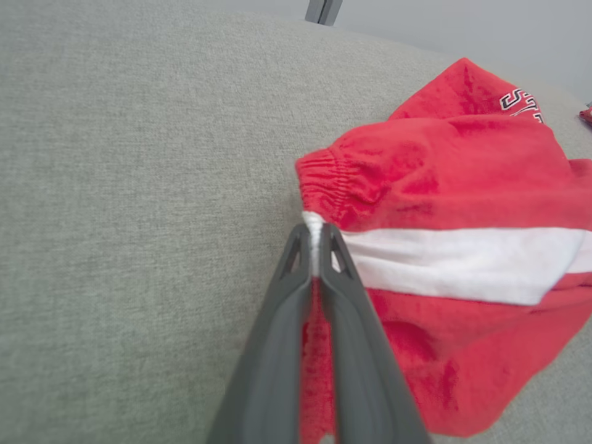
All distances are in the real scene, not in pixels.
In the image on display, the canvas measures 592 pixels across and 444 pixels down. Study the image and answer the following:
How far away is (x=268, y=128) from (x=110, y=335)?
134mm

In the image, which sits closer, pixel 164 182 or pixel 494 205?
pixel 494 205

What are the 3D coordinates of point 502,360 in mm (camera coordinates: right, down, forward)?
(96, 65, 133)

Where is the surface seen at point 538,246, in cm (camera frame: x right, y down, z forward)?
(10.4, 1.1, 12.0)

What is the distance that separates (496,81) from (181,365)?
246mm

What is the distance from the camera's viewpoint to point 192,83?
196mm

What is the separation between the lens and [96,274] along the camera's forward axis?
0.123 m

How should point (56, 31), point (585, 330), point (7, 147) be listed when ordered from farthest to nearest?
point (56, 31) → point (585, 330) → point (7, 147)

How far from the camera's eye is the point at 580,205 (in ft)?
0.446

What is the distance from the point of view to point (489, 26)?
654mm

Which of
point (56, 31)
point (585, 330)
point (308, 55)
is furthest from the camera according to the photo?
point (308, 55)

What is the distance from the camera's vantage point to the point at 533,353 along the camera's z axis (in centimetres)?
14.2

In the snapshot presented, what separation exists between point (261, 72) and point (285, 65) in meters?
0.027

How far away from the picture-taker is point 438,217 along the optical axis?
0.114 m

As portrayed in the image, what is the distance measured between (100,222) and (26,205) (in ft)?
0.098

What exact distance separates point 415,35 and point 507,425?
29.76 inches

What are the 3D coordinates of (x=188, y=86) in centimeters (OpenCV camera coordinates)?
(-6.7, -8.6, 19.4)

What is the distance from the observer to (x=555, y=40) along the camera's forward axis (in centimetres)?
71.5

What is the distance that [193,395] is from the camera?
0.112 m

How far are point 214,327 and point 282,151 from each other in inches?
4.11

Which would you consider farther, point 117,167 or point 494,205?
point 117,167

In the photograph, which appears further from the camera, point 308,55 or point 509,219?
point 308,55

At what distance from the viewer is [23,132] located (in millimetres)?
149
